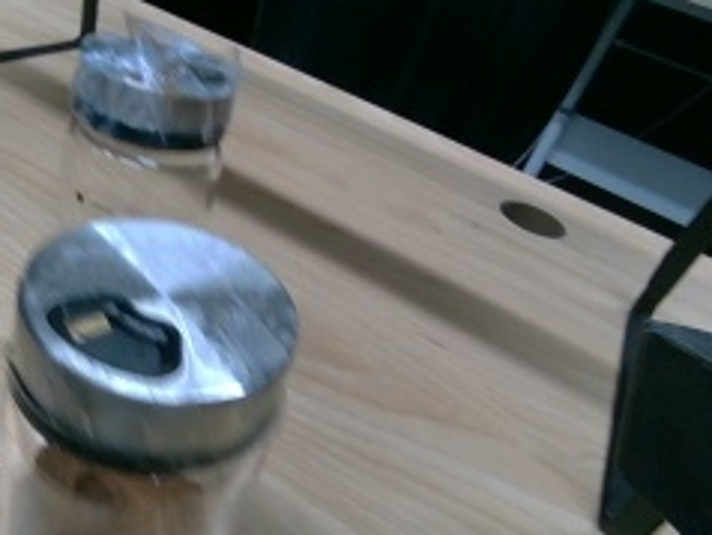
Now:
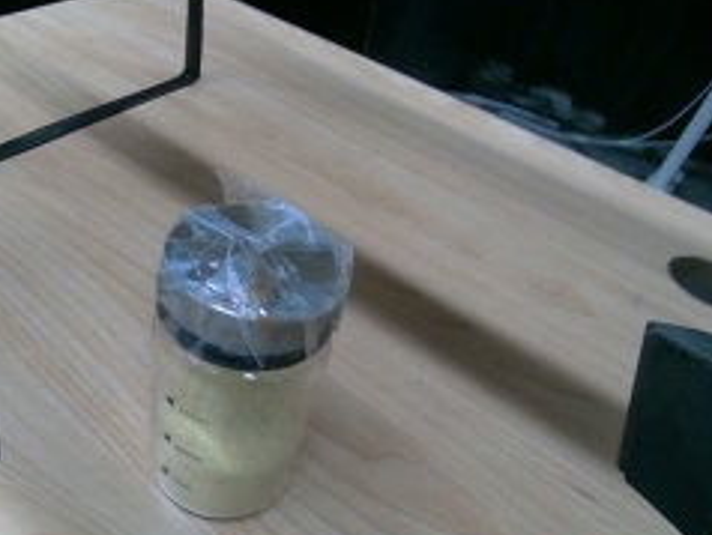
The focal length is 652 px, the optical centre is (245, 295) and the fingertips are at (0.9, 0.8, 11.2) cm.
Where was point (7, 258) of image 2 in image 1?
out of view
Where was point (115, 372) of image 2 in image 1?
[16, 238]
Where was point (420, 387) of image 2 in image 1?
[297, 267]
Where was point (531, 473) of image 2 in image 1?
[391, 328]
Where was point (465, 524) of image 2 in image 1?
[336, 357]
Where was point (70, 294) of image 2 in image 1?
out of view
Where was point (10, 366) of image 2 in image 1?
out of view
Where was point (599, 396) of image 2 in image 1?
[446, 282]
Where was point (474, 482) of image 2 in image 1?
[344, 331]
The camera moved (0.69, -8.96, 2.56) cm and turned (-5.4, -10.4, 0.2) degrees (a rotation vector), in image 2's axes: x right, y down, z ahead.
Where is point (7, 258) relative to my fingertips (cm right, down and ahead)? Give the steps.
Match in image 1: out of view, so can't triangulate
Depth by eye ≈ 33.5 cm
Right of the camera = (x − centre x) × depth ÷ focal length = (7 − 245) × 33.5 ÷ 652 = -12.2 cm
Down from the camera = (y − centre y) × depth ÷ focal length = (258 − 295) × 33.5 ÷ 652 = -1.9 cm
From the fingertips = (right, down, depth) − fingertips = (-12.2, -1.9, 33.5) − (0.9, 0.8, 11.2) = (-13.1, -2.7, 22.3) cm
Between the fingers? no
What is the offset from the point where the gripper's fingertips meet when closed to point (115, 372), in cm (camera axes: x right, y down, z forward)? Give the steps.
Match in image 1: (16, 238)
Lens distortion: small
With the camera's turn undone = (16, 238) rotated by (5.4, 10.4, -0.2) degrees = (140, 180)
Disparity in y = 180 − 372 = -192 px
Pixels from centre = 180 − 295 = -115 px
Depth = (focal length × move down − pixels from centre × move ahead) ÷ disparity = (652 × (-8.96) − (-115) × 2.56) ÷ (-192) = (-5841.92 − (-294.4)) ÷ (-192) = -5547.52 ÷ (-192) = 28.9 cm
Right of the camera = (x − centre x) × depth ÷ focal length = (115 − 245) × 28.9 ÷ 652 = -5.8 cm
Down from the camera = (y − centre y) × depth ÷ focal length = (372 − 295) × 28.9 ÷ 652 = 3.4 cm
From the fingertips = (right, down, depth) − fingertips = (-5.8, 3.4, 28.9) − (0.9, 0.8, 11.2) = (-6.7, 2.6, 17.7) cm
Between the fingers? no
